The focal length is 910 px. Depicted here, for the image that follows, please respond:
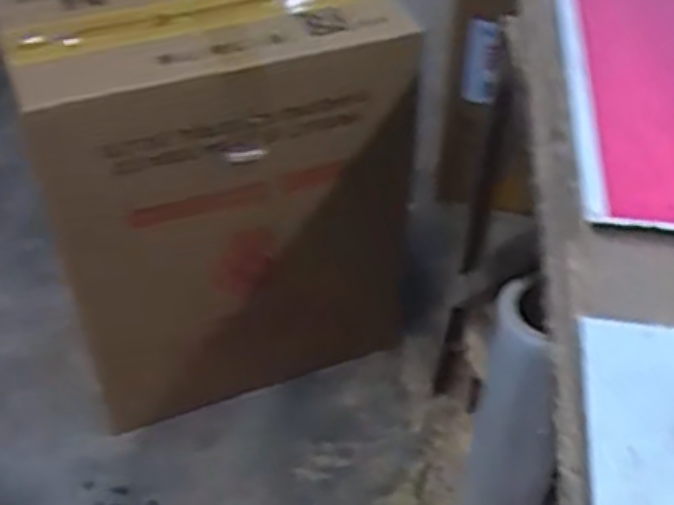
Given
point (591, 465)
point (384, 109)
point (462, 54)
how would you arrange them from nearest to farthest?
point (591, 465)
point (384, 109)
point (462, 54)

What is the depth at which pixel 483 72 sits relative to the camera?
60.72 inches

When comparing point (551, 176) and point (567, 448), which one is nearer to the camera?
point (567, 448)

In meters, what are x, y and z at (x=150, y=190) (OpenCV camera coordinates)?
(-0.221, -0.073, 1.102)

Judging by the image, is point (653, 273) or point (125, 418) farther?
point (125, 418)

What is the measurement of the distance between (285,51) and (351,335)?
23.78 inches

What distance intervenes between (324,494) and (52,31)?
712 millimetres

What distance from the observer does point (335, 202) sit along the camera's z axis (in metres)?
1.316

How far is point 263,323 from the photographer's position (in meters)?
1.315

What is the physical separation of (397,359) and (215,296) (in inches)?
14.01

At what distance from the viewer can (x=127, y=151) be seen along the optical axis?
41.41 inches

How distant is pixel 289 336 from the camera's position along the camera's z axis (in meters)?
1.381

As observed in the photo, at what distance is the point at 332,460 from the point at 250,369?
0.184 m

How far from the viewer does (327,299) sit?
1.414m

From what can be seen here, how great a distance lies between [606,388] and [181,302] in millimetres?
784

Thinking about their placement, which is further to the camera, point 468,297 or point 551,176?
point 468,297

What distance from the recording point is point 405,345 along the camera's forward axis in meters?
1.456

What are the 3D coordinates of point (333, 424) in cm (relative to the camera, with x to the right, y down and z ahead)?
(-0.5, 26.6, 139.7)

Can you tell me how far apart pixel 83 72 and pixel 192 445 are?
1.975ft

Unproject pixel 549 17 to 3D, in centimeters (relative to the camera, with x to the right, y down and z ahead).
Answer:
(21.0, -23.2, 89.4)

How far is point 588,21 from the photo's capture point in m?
0.932

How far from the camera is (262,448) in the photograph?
1.363 metres

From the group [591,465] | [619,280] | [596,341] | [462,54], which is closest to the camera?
[591,465]
